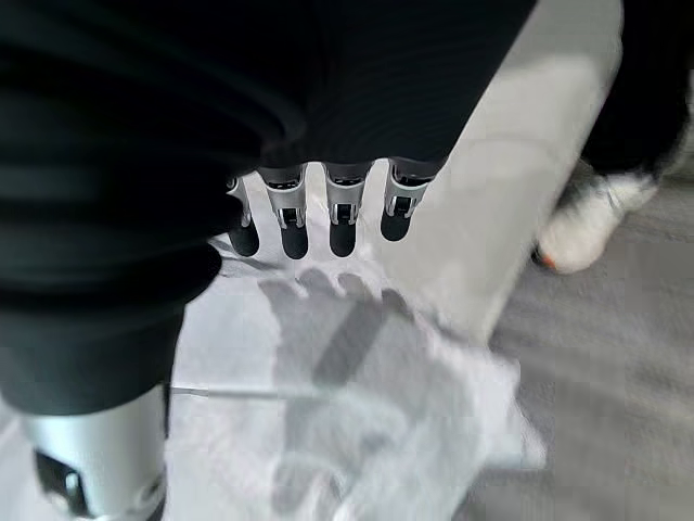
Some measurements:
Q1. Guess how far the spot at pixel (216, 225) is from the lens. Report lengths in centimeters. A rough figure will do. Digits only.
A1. 6

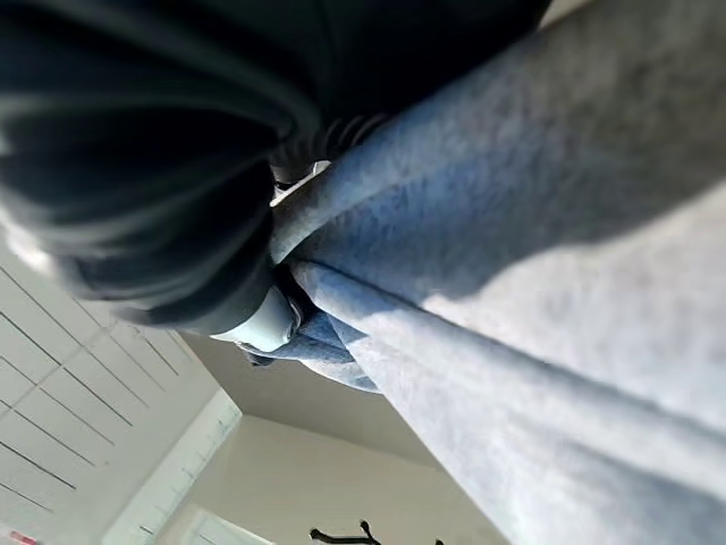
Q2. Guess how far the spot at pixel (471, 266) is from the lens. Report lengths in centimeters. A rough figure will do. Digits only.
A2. 7

